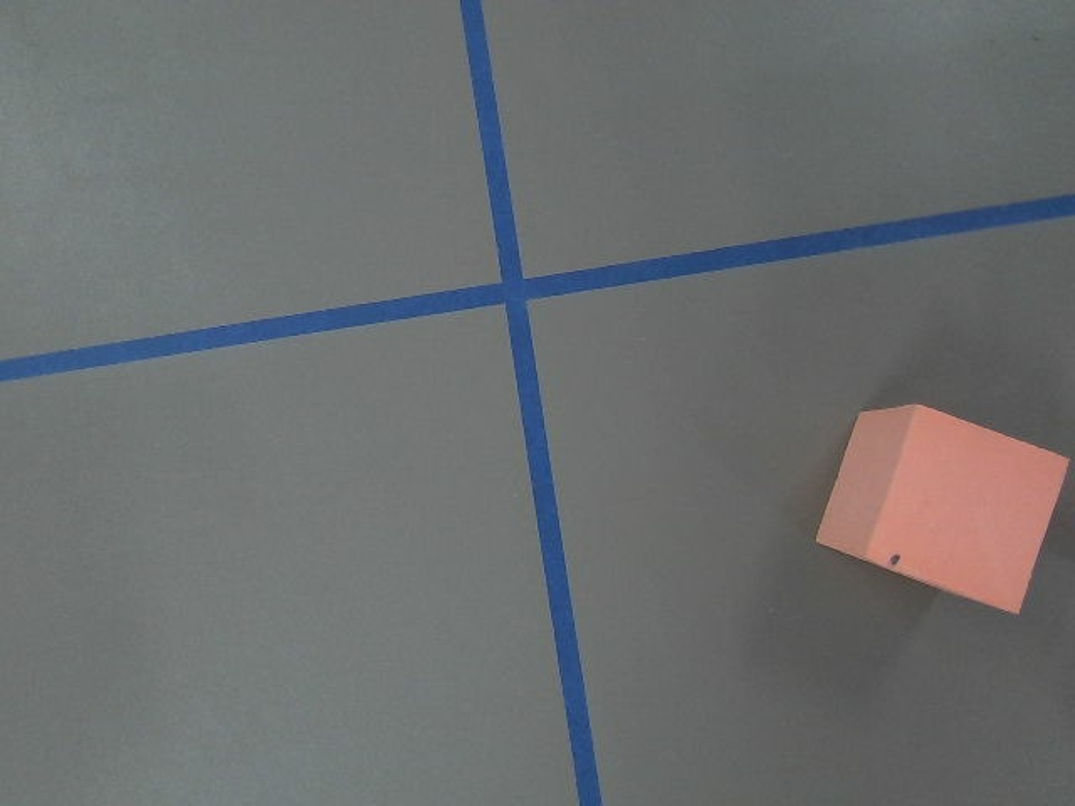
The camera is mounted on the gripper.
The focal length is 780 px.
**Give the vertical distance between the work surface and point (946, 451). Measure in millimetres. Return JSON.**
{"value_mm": 61}

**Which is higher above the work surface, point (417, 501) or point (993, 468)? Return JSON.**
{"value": "point (993, 468)"}

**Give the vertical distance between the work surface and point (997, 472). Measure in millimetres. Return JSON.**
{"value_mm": 62}

